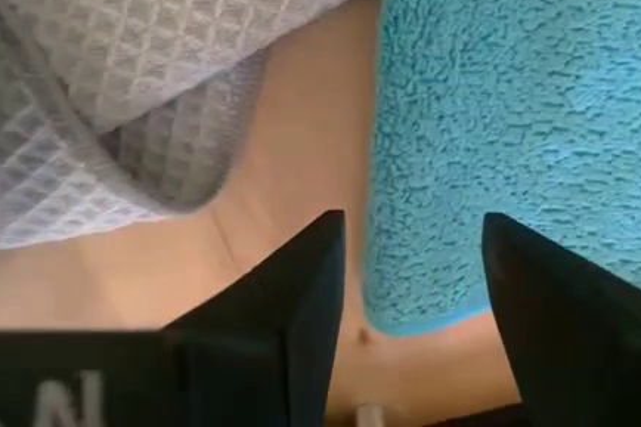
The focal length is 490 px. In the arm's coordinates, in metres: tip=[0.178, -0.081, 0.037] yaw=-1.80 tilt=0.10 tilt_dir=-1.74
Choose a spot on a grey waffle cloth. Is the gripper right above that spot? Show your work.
Grey waffle cloth: pixel (98, 6)
Spot straight below the gripper: (393, 169)
Offset right in the picture: about -0.077 m
Offset up in the picture: about 0.049 m
Picture right, in the arm's axes = (cos(yaw), sin(yaw)) = (cos(-1.80), sin(-1.80)) = (-0.227, -0.974)
Picture up, in the arm's axes = (-sin(yaw), cos(yaw)) = (0.974, -0.227)
Move = offset right * picture right + offset up * picture up = -0.077 * (-0.227, -0.974) + 0.049 * (0.974, -0.227) = (0.065, 0.064) m
Target = tip + move = (0.178, -0.081) + (0.065, 0.064) = (0.243, -0.017) m
Length of the move = sqrt(0.065^2 + 0.064^2) = 0.091 m
Lined up (within 0.02 m)? 0.091 >= 0.02, so no
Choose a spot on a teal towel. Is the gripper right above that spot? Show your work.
Teal towel: pixel (613, 22)
Spot straight below the gripper: (393, 169)
Offset right in the picture: about 0.066 m
Offset up in the picture: about 0.044 m
Picture right, in the arm's axes = (cos(yaw), sin(yaw)) = (cos(-1.80), sin(-1.80)) = (-0.227, -0.974)
Picture up, in the arm's axes = (-sin(yaw), cos(yaw)) = (0.974, -0.227)
Move = offset right * picture right + offset up * picture up = 0.066 * (-0.227, -0.974) + 0.044 * (0.974, -0.227) = (0.028, -0.074) m
Target = tip + move = (0.178, -0.081) + (0.028, -0.074) = (0.206, -0.155) m
Length of the move = sqrt(0.028^2 + (-0.074)^2) = 0.079 m
Lined up (within 0.02 m)? 0.079 >= 0.02, so no
